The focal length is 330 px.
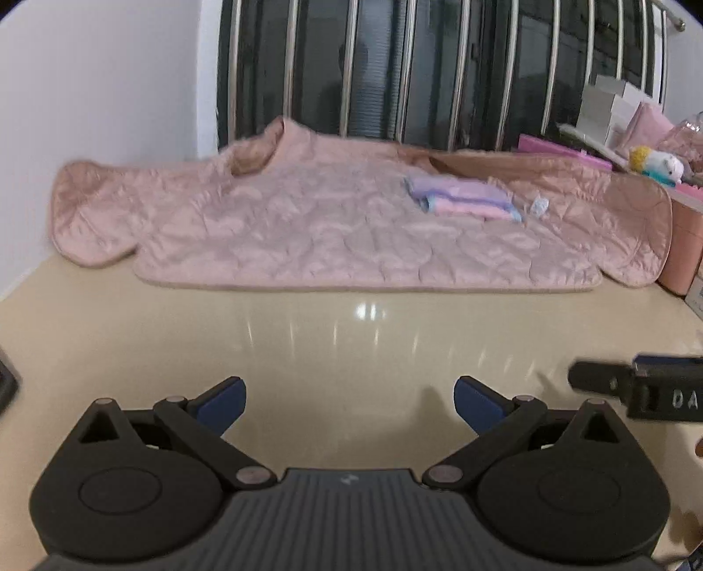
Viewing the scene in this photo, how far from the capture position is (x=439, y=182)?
0.449 metres

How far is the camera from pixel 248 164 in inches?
22.04

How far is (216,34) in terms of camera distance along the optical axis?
59.2cm

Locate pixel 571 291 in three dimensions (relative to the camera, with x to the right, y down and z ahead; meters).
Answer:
(0.230, -0.008, 0.288)

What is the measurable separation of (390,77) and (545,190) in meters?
0.441

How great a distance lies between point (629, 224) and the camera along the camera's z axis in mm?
384

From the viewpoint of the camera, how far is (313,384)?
0.178m

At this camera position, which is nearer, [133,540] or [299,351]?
[133,540]

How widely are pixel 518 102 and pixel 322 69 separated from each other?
0.500 metres

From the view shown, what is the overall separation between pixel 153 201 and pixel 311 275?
315 mm

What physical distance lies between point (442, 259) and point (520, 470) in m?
0.263

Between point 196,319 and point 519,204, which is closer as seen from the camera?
point 196,319

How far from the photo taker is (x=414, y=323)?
0.753 ft

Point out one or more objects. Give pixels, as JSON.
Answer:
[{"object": "window bars", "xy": [461, 74]}]

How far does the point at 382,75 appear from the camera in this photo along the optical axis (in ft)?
2.134

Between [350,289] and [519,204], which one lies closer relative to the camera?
[350,289]

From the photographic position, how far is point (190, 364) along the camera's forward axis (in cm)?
18.1

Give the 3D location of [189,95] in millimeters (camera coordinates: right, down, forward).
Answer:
(-407, -514, 644)
